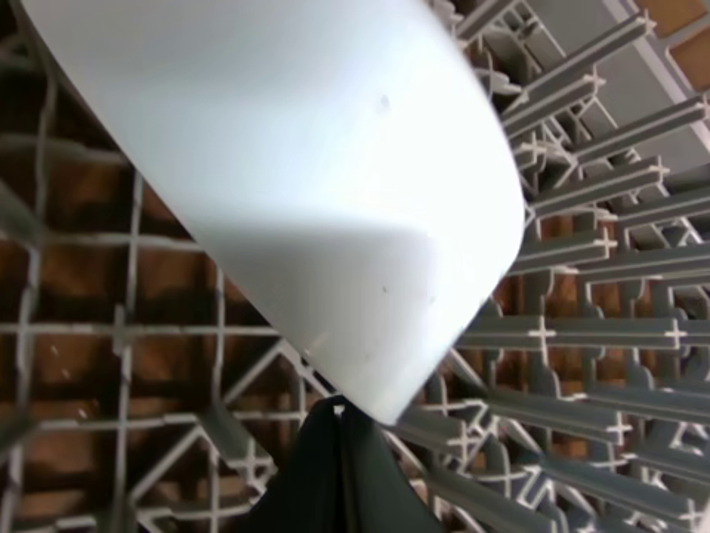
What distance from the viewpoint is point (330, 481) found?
6.7 cm

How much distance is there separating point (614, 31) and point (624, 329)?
0.149 m

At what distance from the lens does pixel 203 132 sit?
0.070 m

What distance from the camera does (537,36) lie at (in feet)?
1.046

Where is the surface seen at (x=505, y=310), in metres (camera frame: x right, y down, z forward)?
(0.090, 0.026, 0.296)

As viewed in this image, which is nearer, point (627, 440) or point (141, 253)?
point (141, 253)

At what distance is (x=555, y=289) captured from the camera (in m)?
0.307

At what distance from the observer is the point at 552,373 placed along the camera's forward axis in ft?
0.921

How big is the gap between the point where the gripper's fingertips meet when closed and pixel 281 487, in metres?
0.034

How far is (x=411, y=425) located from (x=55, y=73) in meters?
0.209

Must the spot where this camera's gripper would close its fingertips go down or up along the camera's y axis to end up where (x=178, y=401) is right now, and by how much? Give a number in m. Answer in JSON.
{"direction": "down", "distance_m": 0.026}

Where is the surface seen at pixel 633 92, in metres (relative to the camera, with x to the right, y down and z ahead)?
(0.175, -0.109, 0.308)

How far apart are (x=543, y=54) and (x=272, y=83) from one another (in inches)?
12.13

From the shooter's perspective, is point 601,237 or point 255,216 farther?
point 601,237

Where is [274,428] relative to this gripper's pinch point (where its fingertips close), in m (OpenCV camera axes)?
(-0.032, 0.041, 0.127)

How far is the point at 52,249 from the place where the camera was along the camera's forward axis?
19.8cm

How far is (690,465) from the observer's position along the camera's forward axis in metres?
0.284

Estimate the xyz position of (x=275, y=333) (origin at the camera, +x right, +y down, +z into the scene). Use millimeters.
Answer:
(-38, 32, 225)

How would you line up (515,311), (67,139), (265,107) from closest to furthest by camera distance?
(265,107)
(67,139)
(515,311)

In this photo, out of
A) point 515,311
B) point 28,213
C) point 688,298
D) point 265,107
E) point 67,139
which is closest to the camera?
point 265,107

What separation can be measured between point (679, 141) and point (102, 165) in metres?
0.335

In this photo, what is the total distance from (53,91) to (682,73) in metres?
0.338

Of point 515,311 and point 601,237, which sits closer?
point 601,237

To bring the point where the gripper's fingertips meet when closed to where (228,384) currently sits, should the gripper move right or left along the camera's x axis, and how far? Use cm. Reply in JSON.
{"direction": "left", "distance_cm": 5.2}

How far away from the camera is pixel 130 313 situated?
20.7 cm

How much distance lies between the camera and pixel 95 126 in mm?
207

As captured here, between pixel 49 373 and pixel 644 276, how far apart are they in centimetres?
30.3
